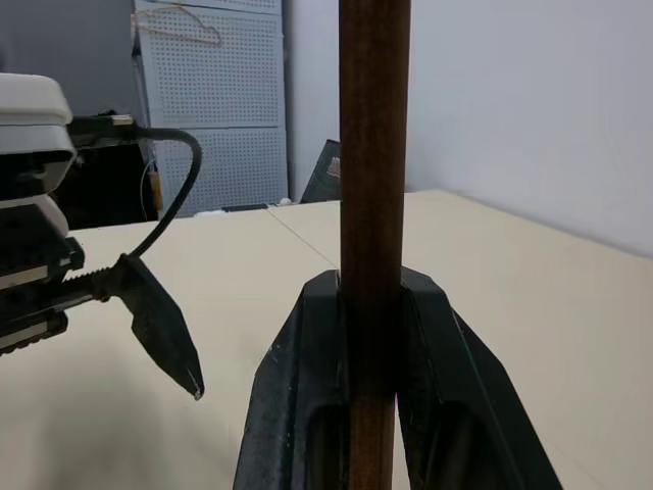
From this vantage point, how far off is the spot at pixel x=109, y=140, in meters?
0.168 m

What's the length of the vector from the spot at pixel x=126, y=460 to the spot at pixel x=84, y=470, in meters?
0.023 m

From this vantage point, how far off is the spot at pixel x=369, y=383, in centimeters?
8.2 cm

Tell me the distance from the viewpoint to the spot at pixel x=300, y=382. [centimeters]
6.1 cm

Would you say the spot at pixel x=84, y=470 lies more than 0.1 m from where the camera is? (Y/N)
Y

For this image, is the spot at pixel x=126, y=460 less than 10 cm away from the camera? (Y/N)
N

